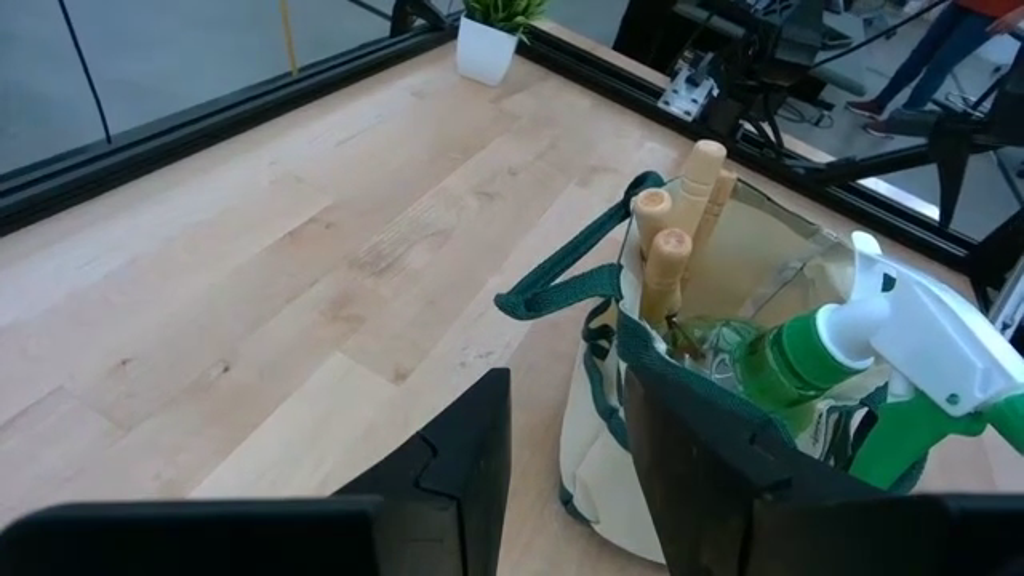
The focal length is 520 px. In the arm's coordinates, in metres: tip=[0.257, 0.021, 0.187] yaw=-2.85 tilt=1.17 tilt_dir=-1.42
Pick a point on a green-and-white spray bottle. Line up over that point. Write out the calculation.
Green-and-white spray bottle: at (896, 352)
Spot straight below the gripper: below the picture
Gap right in the picture ~ 0.129 m
Gap up in the picture ~ 0.047 m
Picture right, in the arm's axes = (cos(yaw), sin(yaw)) = (cos(-2.85), sin(-2.85)) = (-0.958, -0.287)
Picture up, in the arm's axes = (-sin(yaw), cos(yaw)) = (0.287, -0.958)
Move = gap right * picture right + gap up * picture up = 0.129 * (-0.958, -0.287) + 0.047 * (0.287, -0.958) = (-0.110, -0.082) m
Target = tip + move = (0.257, 0.021) + (-0.110, -0.082) = (0.147, -0.061) m
Distance to move = sqrt((-0.110)**2 + (-0.082)**2) = 0.137 m
Lined up before the move (within 0.02 m)? 0.137 >= 0.02, so no
